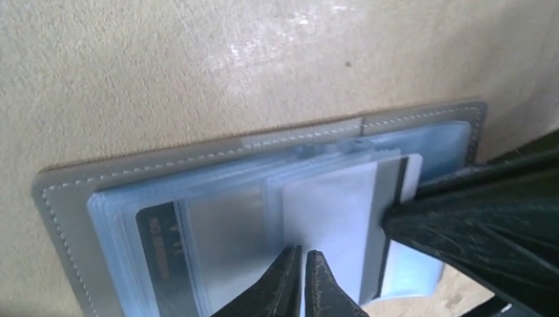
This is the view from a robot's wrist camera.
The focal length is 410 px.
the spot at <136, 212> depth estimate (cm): 13
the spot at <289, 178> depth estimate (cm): 14
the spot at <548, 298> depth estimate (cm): 13
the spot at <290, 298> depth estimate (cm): 10
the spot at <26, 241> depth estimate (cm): 13
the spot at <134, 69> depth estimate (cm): 11
